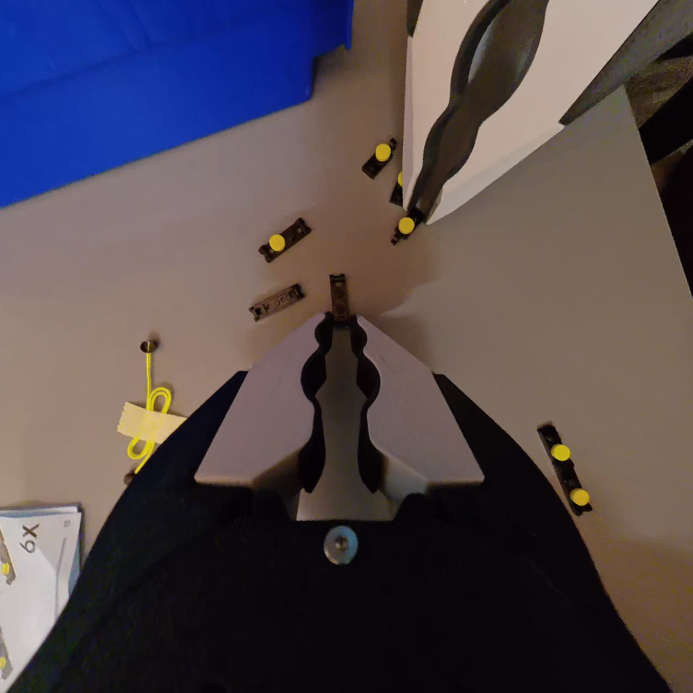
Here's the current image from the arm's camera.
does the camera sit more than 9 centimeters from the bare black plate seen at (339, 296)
yes
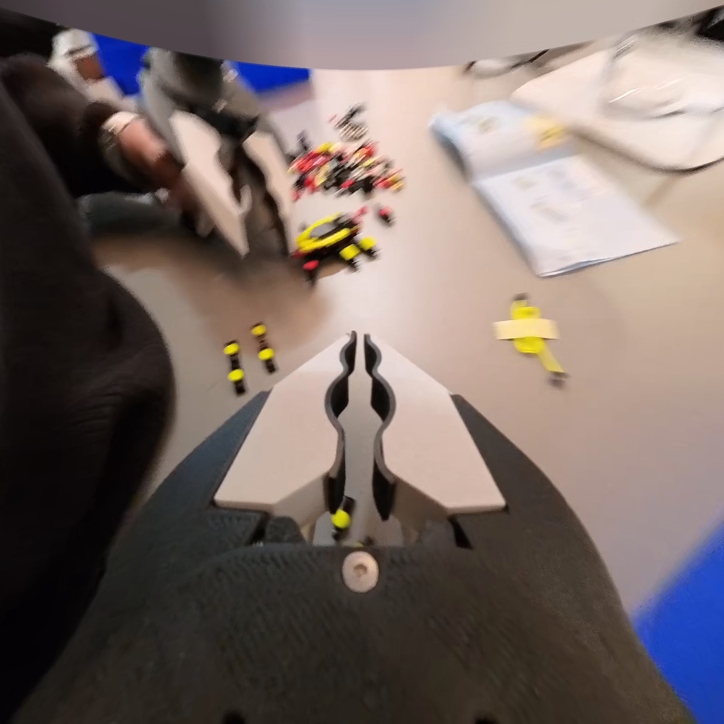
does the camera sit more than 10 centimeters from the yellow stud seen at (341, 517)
yes
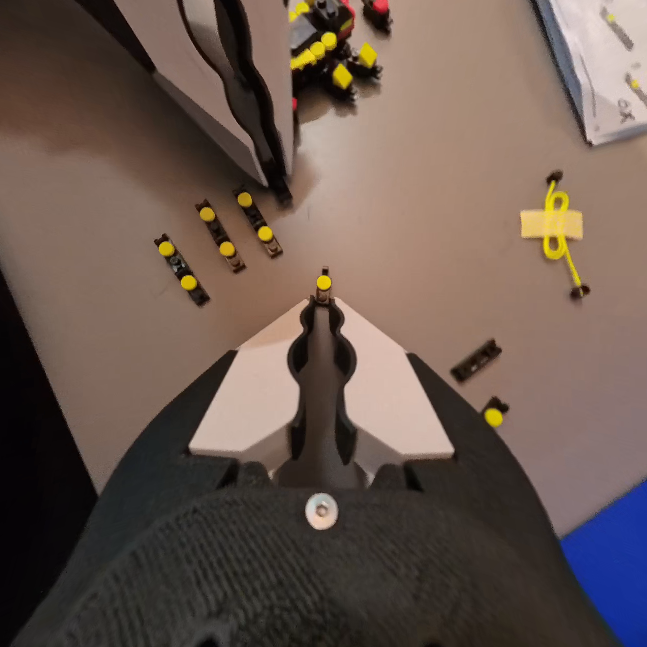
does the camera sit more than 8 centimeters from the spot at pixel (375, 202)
yes
